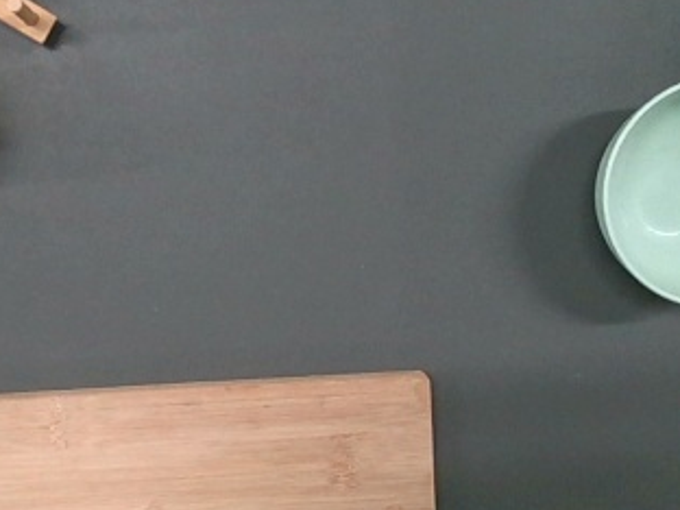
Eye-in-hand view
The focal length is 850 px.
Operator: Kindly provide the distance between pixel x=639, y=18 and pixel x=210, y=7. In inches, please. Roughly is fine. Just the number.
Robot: 11
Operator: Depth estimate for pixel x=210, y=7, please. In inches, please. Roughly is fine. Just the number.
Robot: 21
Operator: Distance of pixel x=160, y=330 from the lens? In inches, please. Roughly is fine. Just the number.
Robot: 21
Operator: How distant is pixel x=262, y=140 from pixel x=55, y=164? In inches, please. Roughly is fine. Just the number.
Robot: 5
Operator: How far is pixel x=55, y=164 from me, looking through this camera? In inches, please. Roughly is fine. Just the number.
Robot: 20
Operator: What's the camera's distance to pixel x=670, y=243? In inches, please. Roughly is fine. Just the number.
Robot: 22
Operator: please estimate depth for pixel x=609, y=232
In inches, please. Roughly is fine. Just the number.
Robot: 20
